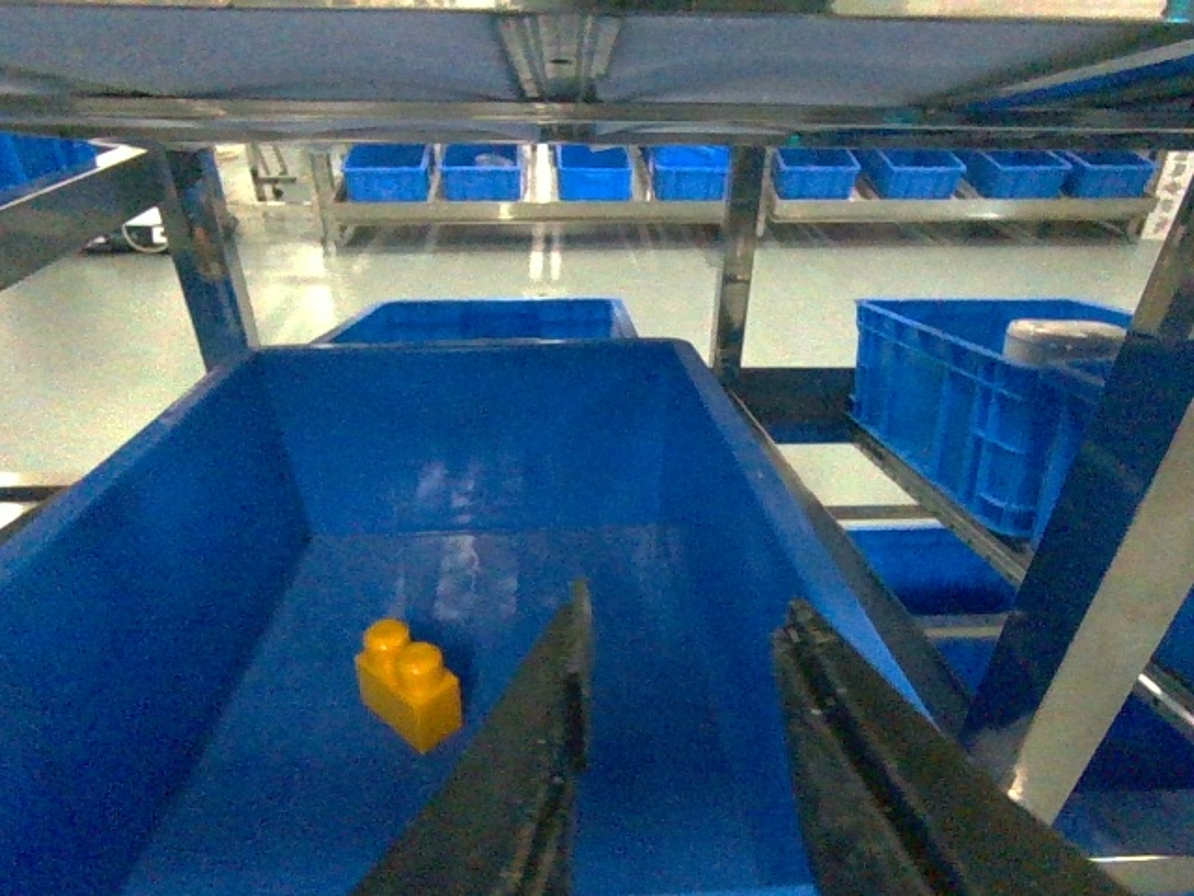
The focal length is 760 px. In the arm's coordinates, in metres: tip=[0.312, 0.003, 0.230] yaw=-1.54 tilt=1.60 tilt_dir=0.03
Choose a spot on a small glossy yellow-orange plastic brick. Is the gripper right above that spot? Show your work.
Small glossy yellow-orange plastic brick: pixel (407, 682)
Going straight down, the gripper lands: below the picture
Offset right in the picture: about -0.125 m
Offset up in the picture: about 0.235 m
Picture right, in the arm's axes = (cos(yaw), sin(yaw)) = (cos(-1.54), sin(-1.54)) = (0.031, -1.000)
Picture up, in the arm's axes = (-sin(yaw), cos(yaw)) = (1.000, 0.031)
Move = offset right * picture right + offset up * picture up = -0.125 * (0.031, -1.000) + 0.235 * (1.000, 0.031) = (0.231, 0.132) m
New position = tip + move = (0.312, 0.003) + (0.231, 0.132) = (0.543, 0.135) m
Length of the move = sqrt(0.231^2 + 0.132^2) = 0.266 m
Lined up (within 0.02 m)? 0.266 >= 0.02, so no
